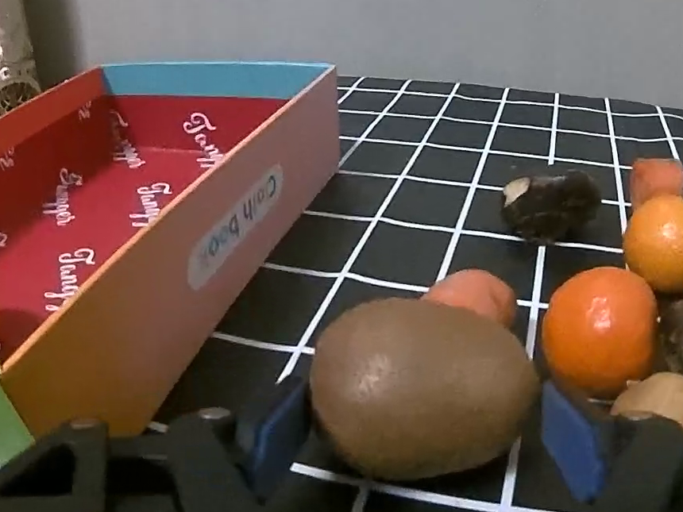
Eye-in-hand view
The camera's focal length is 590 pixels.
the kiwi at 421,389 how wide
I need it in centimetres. 5.5
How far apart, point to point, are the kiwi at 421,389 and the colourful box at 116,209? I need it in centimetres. 21.9
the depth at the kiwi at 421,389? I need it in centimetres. 13.1
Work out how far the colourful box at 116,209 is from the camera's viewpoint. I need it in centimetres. 27.3
